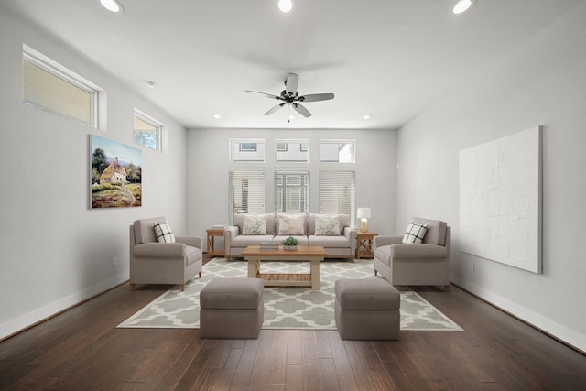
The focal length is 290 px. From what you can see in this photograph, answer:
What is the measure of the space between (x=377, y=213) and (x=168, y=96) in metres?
5.17

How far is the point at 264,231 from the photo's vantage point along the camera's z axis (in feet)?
21.0

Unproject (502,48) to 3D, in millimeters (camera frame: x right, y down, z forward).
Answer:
(2336, -1636, 3203)

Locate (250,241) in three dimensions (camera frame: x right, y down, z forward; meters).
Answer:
(-0.88, 0.94, 5.90)

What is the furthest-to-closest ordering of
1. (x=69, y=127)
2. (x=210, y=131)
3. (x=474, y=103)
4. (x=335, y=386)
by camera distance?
(x=210, y=131) > (x=474, y=103) > (x=69, y=127) > (x=335, y=386)

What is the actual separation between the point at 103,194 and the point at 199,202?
3.07 metres

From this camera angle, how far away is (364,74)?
3.88 m

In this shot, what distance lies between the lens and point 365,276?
482 centimetres

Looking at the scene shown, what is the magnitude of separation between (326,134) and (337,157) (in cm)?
64

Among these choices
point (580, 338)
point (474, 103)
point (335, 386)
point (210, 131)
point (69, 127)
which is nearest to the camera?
point (335, 386)

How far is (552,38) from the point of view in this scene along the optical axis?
2789 mm

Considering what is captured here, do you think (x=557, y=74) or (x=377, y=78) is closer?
(x=557, y=74)

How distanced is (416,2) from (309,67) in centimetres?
148

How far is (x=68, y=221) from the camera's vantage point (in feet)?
11.0

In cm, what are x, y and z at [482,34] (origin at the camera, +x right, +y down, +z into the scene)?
(191, -163, 290)

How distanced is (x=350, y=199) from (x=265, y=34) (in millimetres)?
4823

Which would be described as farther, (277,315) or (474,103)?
(474,103)

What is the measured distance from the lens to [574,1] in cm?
248

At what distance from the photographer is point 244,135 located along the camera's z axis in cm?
701

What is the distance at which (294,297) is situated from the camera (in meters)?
3.78

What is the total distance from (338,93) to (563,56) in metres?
2.66

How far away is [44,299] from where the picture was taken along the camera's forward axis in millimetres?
3014

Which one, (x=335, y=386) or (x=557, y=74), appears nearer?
(x=335, y=386)
